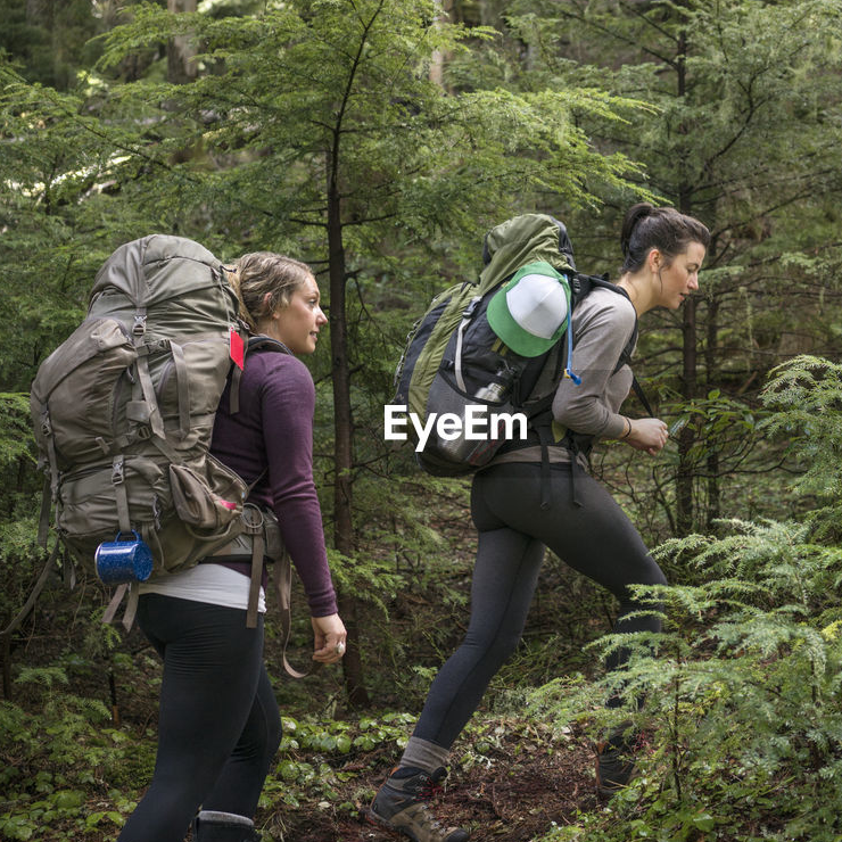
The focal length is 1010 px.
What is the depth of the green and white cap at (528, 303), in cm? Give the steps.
Opposite edges: (501, 341), (566, 278)
Physical size ≈ 32.9 cm
Apparent size = sqrt((566 - 501)^2 + (341 - 278)^2) = 91 px
Distance = focal length * physical size / apparent size = 1010 * 32.9 / 91 = 365.2 cm
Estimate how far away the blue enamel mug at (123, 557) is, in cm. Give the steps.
Opposite edges: (93, 557), (153, 557)
Physical size ≈ 15.7 cm
Apparent size = 153 - 93 = 60 px
Distance = focal length * physical size / apparent size = 1010 * 15.7 / 60 = 264.3 cm
